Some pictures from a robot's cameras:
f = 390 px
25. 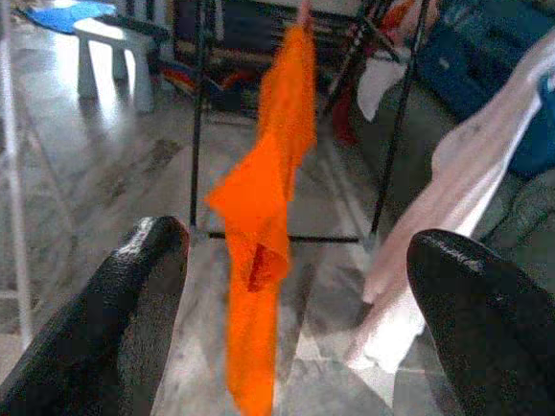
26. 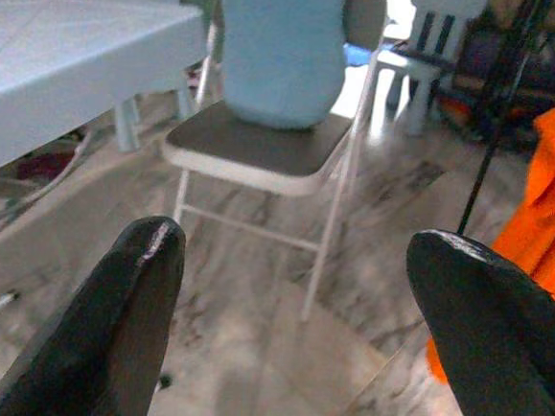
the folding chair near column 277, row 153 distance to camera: 79.7 cm
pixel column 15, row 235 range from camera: 111.8 cm
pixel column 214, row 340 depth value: 90.7 cm
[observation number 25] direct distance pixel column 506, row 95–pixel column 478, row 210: 17.8 cm
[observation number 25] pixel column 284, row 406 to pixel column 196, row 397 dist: 18.6 cm
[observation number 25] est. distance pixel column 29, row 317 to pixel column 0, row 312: 17.5 cm
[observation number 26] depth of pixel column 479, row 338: 7.4 cm
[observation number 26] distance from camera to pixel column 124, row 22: 35.5 cm
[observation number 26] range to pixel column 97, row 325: 6.0 cm
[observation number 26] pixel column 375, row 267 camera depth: 110.2 cm
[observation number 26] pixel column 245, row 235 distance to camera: 117.5 cm
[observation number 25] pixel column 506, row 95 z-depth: 59.0 cm
